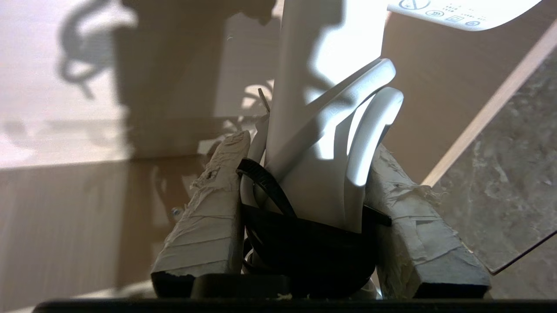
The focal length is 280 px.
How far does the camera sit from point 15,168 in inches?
9.77

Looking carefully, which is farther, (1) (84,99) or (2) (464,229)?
(2) (464,229)

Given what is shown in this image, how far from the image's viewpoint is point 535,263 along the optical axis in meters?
0.265

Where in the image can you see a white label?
(461,10)

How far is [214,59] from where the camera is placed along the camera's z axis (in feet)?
0.782

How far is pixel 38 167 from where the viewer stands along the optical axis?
0.251m

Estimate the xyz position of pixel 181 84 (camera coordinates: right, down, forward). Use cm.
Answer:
(-8.3, -6.2, 24.4)

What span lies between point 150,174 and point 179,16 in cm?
15.8

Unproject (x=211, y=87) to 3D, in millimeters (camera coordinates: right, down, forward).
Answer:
(-59, -63, 256)

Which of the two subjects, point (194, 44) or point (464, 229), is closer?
point (194, 44)

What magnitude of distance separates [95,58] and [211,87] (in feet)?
0.294

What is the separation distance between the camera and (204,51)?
0.755ft

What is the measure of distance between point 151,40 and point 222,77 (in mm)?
63

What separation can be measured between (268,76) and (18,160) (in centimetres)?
22.8

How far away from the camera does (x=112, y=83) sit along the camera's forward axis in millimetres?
222

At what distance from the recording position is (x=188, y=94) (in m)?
0.252

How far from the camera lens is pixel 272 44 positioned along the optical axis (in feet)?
0.810
